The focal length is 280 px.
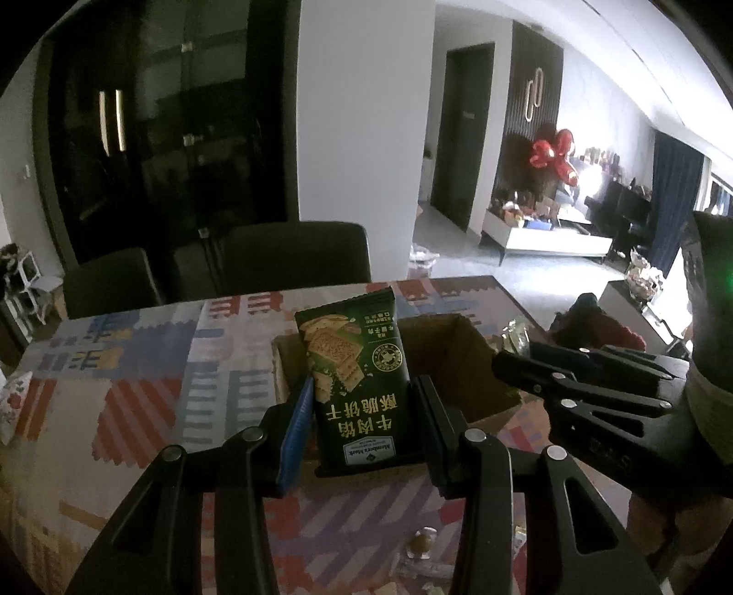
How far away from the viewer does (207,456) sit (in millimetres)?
70

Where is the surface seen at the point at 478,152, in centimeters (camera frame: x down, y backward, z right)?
(-158.1, -230.2, 114.7)

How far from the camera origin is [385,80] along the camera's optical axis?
3.013 ft

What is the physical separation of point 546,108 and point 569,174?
2.181 feet

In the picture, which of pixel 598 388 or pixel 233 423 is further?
pixel 233 423

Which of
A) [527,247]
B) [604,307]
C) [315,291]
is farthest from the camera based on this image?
[527,247]

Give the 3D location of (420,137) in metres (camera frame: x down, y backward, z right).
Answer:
(-0.827, -1.133, 0.270)

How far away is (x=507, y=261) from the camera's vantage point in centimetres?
231.0

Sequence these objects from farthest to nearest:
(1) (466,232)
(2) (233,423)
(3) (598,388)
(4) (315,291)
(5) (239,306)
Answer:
(1) (466,232)
(4) (315,291)
(5) (239,306)
(2) (233,423)
(3) (598,388)

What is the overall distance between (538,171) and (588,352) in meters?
2.732

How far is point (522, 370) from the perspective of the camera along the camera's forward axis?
13.4cm

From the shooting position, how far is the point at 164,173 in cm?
101.0

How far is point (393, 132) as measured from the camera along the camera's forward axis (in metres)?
1.095

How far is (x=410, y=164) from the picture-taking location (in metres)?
1.220

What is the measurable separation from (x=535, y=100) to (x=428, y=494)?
2768 millimetres

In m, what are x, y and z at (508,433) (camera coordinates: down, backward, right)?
(0.188, -0.363, 0.224)

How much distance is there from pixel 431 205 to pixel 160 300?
3.372 m

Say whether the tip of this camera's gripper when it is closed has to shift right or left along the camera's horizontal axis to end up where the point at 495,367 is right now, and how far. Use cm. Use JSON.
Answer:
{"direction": "right", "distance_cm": 7.7}

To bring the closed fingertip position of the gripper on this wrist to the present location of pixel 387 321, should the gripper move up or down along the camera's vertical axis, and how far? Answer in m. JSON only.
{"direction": "up", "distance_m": 0.030}

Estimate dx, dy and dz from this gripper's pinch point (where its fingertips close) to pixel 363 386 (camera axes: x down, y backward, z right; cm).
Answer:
(-0.3, 1.4, 0.0)

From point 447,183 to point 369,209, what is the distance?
2198 millimetres

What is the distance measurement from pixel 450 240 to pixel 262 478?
8.993 feet

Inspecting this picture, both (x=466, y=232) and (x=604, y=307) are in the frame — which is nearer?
(x=604, y=307)

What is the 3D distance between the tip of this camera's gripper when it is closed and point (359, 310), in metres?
0.036

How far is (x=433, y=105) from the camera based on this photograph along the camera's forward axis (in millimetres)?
2715

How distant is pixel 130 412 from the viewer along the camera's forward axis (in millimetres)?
335

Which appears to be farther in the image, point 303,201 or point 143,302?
point 303,201
